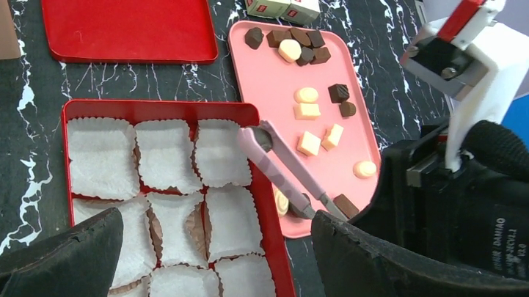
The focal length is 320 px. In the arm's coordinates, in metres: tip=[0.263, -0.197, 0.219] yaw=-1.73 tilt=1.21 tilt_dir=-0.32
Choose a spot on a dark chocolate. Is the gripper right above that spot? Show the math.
Dark chocolate: at (320, 51)
Going straight down, the gripper lands at: (141, 248)
Offset right in the image ≈ 0.245 m
Offset up in the image ≈ 0.304 m
Image right, in the arm's axes = (cos(yaw), sin(yaw)) = (cos(-1.73), sin(-1.73)) = (-0.159, -0.987)
Image up, in the arm's axes = (-sin(yaw), cos(yaw)) = (0.987, -0.159)
Move = offset right · image right + offset up · image up = 0.245 · (-0.159, -0.987) + 0.304 · (0.987, -0.159) = (0.261, -0.290) m
Target = tip + move = (0.263, -0.197) + (0.261, -0.290) = (0.524, -0.487) m
Distance to move = √(0.261² + (-0.290)²) = 0.390 m
Lined up (within 0.02 m)? 0.390 ≥ 0.02, so no
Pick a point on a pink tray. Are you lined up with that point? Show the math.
Pink tray: at (271, 78)
Going straight down, the gripper lands at: (141, 248)
Offset right in the image ≈ 0.163 m
Offset up in the image ≈ 0.243 m
Image right, in the arm's axes = (cos(yaw), sin(yaw)) = (cos(-1.73), sin(-1.73)) = (-0.159, -0.987)
Image up, in the arm's axes = (-sin(yaw), cos(yaw)) = (0.987, -0.159)
Move = offset right · image right + offset up · image up = 0.163 · (-0.159, -0.987) + 0.243 · (0.987, -0.159) = (0.214, -0.200) m
Target = tip + move = (0.263, -0.197) + (0.214, -0.200) = (0.477, -0.397) m
Distance to move = √(0.214² + (-0.200)²) = 0.293 m
Lined up (within 0.02 m)? 0.293 ≥ 0.02, so no
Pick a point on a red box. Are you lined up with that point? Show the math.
Red box: at (136, 111)
Going straight down, the gripper lands at: (141, 248)
Offset right in the image ≈ -0.020 m
Offset up in the image ≈ 0.133 m
Image right, in the arm's axes = (cos(yaw), sin(yaw)) = (cos(-1.73), sin(-1.73)) = (-0.159, -0.987)
Image up, in the arm's axes = (-sin(yaw), cos(yaw)) = (0.987, -0.159)
Move = offset right · image right + offset up · image up = -0.020 · (-0.159, -0.987) + 0.133 · (0.987, -0.159) = (0.134, -0.001) m
Target = tip + move = (0.263, -0.197) + (0.134, -0.001) = (0.397, -0.198) m
Distance to move = √(0.134² + (-0.001)²) = 0.134 m
Lined up (within 0.02 m)? 0.134 ≥ 0.02, so no
